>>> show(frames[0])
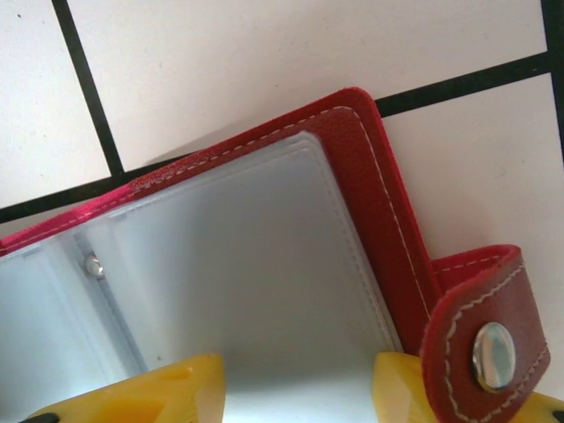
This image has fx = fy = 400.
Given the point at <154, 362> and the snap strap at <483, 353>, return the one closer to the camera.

The snap strap at <483, 353> is the nearer one.

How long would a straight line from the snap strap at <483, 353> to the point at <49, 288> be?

Roughly 9.9 cm.

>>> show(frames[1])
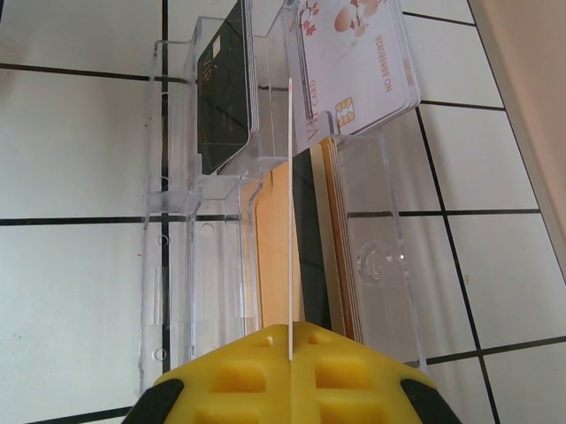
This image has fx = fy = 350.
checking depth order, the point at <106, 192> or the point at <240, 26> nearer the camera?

The nearer one is the point at <240, 26>.

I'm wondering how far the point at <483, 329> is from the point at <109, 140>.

Looks like 27.7 cm.

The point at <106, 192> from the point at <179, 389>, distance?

Roughly 17.1 cm.

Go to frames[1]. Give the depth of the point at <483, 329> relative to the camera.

Somewhere near 24.0 cm.

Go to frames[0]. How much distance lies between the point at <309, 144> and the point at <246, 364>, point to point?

Around 5.3 cm, point to point.

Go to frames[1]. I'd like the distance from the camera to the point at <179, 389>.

Around 6.1 cm.

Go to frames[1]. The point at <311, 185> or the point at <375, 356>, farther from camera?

My answer is the point at <311, 185>.

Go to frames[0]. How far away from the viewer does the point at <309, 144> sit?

About 8.0 cm from the camera.

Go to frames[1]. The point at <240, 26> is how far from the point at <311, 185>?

About 9.6 cm apart.

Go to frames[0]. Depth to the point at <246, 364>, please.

Looks like 9.2 cm.

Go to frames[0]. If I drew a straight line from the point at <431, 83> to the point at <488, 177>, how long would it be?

2.3 cm

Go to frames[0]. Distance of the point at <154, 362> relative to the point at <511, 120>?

Best guess: 9.8 cm.

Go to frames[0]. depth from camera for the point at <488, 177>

8.1 cm.

